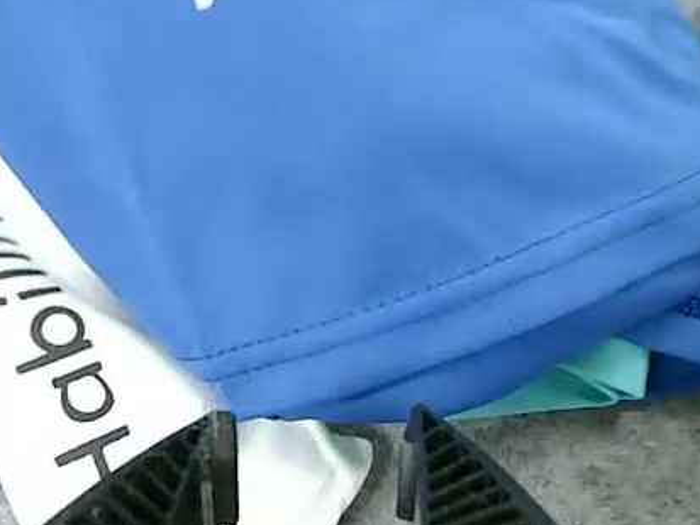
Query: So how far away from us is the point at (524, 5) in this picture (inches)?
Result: About 6.5 in.
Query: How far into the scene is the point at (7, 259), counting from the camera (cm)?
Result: About 16.9 cm.
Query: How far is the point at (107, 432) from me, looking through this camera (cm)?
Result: About 16.7 cm.
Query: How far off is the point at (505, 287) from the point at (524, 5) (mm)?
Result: About 57 mm.
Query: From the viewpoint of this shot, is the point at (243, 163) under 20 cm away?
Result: Yes.
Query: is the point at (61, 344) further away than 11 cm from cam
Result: Yes.
